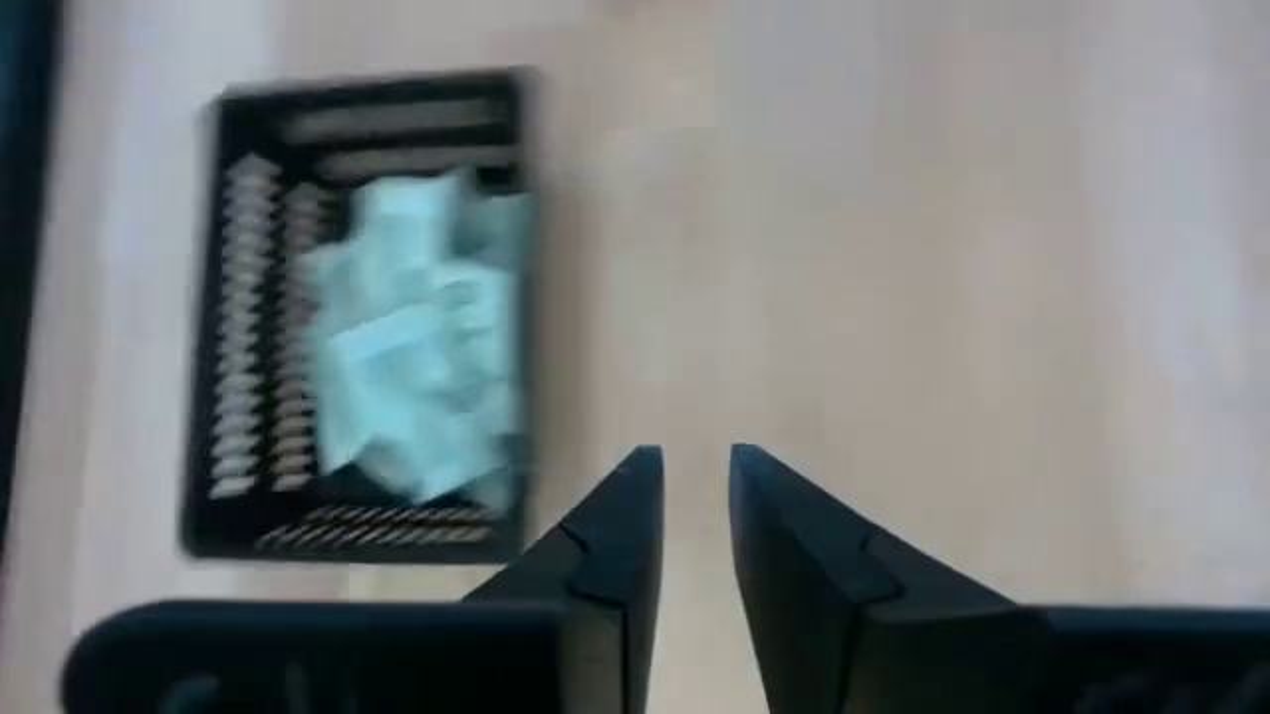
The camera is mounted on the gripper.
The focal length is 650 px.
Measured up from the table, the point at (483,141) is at 24 mm.
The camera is 238 mm above the table.
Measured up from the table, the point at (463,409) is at 37 mm.
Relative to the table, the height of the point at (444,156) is 16 mm.
